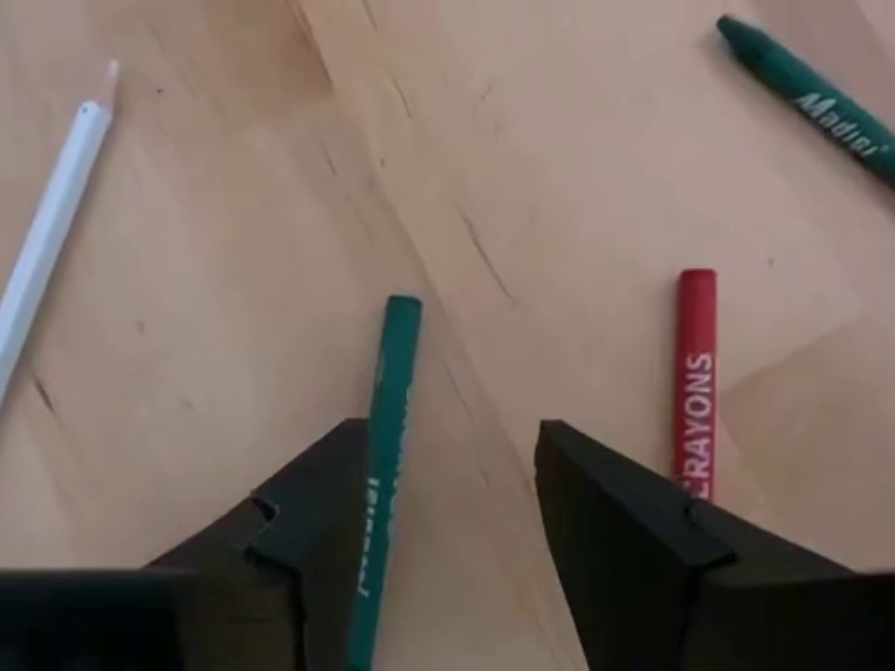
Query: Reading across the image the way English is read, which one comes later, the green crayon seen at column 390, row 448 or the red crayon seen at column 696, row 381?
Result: The red crayon.
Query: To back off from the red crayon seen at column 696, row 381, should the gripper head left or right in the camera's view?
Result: Left.
